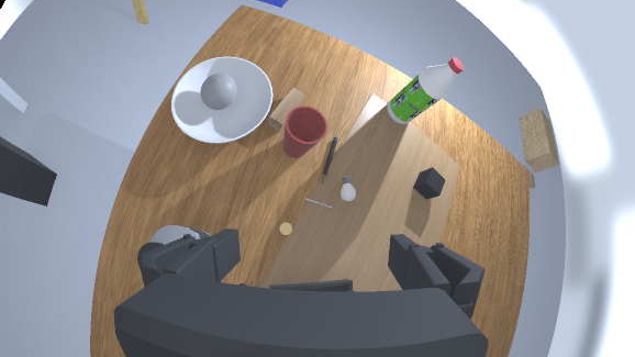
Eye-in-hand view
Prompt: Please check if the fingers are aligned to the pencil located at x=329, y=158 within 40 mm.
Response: nope

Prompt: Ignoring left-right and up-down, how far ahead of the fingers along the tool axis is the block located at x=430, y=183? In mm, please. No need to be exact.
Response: 313 mm

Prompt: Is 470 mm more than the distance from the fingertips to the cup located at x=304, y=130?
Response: yep

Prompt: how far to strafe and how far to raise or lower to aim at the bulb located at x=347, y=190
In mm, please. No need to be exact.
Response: 43 mm to the right and 14 mm up

